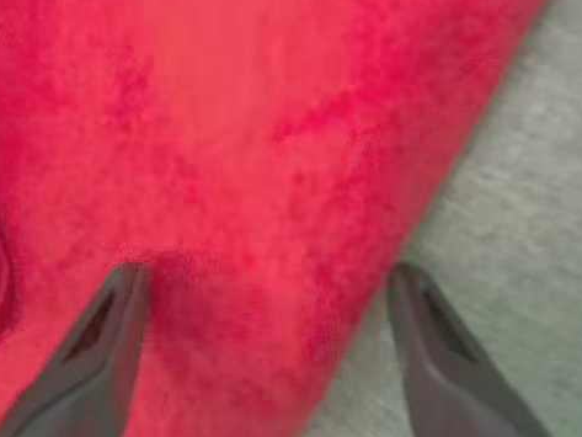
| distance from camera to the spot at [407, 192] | 0.102 meters. |
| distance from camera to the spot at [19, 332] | 0.139 meters. |
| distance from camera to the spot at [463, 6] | 0.092 meters. |
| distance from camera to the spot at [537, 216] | 0.101 meters. |
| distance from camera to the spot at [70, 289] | 0.133 meters. |
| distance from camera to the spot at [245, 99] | 0.108 meters. |
